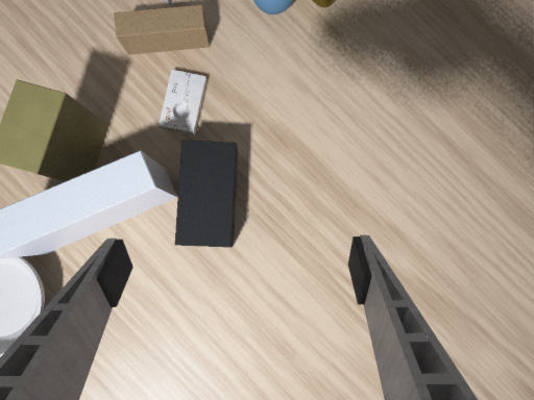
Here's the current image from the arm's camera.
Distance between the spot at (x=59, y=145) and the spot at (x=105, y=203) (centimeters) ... 7 centimeters
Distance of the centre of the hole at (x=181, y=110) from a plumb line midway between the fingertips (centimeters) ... 15 centimeters
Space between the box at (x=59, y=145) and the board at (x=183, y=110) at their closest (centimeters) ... 5 centimeters
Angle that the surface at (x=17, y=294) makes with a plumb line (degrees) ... 90 deg
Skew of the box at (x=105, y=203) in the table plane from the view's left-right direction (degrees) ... 24 deg
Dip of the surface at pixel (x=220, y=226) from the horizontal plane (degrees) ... 0 deg
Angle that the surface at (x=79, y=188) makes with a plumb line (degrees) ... 90 deg
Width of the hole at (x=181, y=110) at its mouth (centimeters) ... 2 centimeters
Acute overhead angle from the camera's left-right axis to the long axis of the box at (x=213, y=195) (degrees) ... 88 deg
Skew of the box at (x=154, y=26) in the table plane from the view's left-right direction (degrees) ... 7 deg
